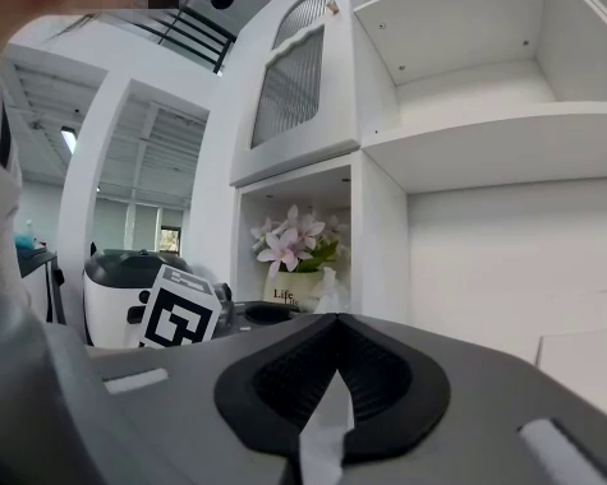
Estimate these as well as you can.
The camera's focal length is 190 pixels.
In three-dimensional space, how far apart are the surface at 477,107 and the surface at 455,197? Tell me briefly. Answer: The distance is about 0.21 metres.
Please report the distance between the lens and the surface at 477,107. Tell me briefly. Answer: Roughly 0.25 metres from the viewpoint.
How far from the surface at 234,212 is the surface at 235,230? Tell me briefly. Answer: 0.04 metres or so.
What's the length of the vector from the surface at 364,96 to the surface at 357,126? Tell me briefly. Answer: Around 0.07 metres.
Which is closer: the surface at 217,86, the surface at 234,212? Tell me briefly. Answer: That would be the surface at 234,212.
The surface at 235,230 — depth? Tell me briefly. Answer: About 0.39 metres.
Where along the depth axis is the surface at 357,126, counting from the camera? Tell me briefly. Answer: Somewhere near 0.19 metres.
